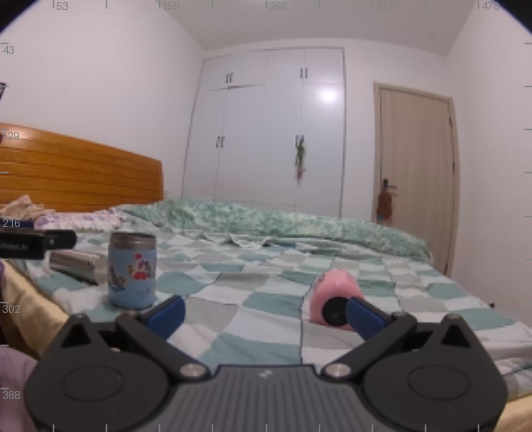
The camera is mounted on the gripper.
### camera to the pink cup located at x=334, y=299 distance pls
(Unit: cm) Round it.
~32 cm

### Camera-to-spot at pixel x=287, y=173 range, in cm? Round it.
~230 cm

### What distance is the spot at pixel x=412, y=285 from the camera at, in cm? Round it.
~55 cm

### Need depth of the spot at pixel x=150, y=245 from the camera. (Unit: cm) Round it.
~34 cm

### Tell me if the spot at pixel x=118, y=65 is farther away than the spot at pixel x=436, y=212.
no

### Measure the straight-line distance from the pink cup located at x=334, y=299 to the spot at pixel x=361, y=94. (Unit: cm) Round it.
~246 cm

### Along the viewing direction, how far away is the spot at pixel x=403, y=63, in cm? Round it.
~186 cm

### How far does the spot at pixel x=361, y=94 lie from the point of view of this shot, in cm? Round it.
~204 cm

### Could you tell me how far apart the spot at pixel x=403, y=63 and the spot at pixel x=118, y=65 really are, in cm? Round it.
~278 cm

